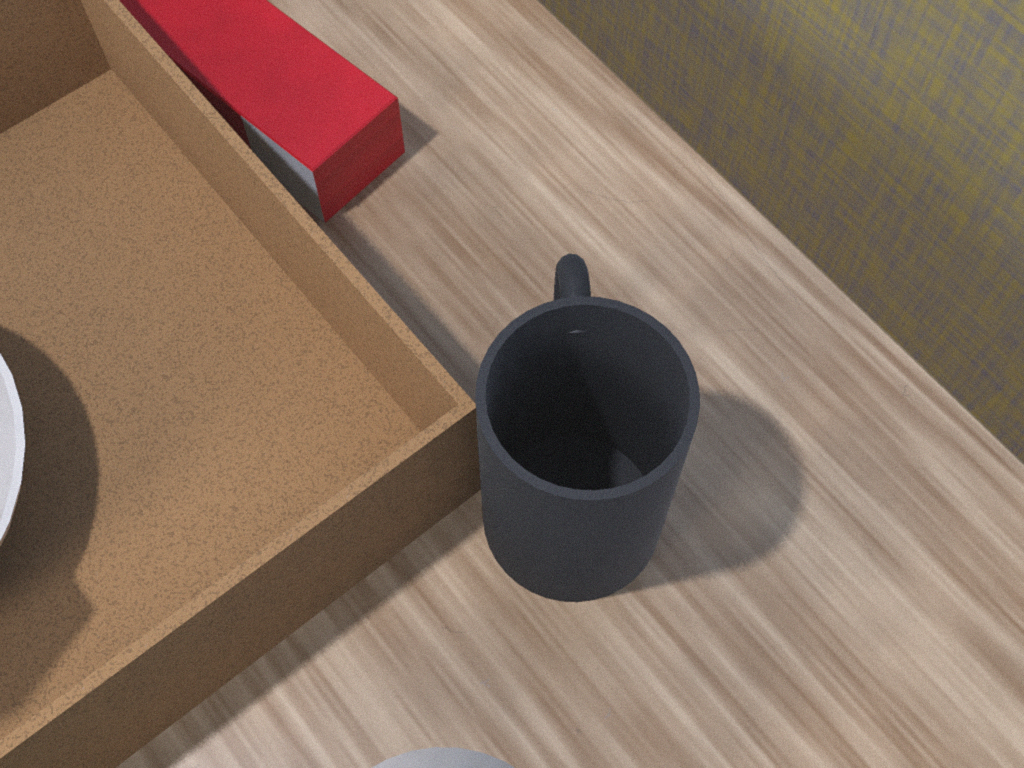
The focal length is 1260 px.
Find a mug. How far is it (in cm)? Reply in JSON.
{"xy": [581, 430], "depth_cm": 47.2}
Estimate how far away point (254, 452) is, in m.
0.476
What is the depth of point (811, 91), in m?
0.717
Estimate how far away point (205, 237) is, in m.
0.517
